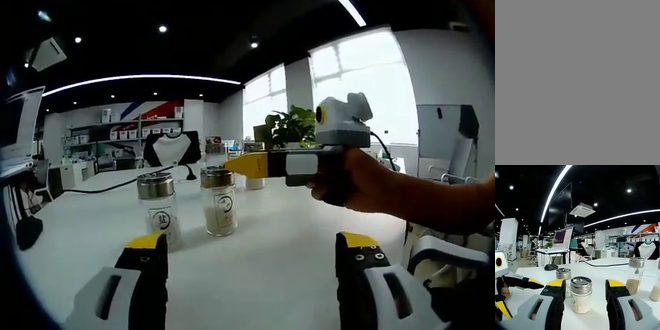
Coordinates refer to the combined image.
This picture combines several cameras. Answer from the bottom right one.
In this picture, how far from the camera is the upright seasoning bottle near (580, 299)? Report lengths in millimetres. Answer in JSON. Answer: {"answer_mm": 115}
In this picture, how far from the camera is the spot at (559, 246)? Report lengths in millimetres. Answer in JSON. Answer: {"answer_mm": 797}
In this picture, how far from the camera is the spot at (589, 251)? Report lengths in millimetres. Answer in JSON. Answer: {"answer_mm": 2553}
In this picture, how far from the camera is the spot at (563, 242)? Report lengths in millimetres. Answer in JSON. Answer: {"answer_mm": 768}
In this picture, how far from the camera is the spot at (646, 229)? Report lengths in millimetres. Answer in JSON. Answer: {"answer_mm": 3022}
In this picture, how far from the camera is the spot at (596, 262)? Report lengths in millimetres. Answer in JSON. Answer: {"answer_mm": 703}
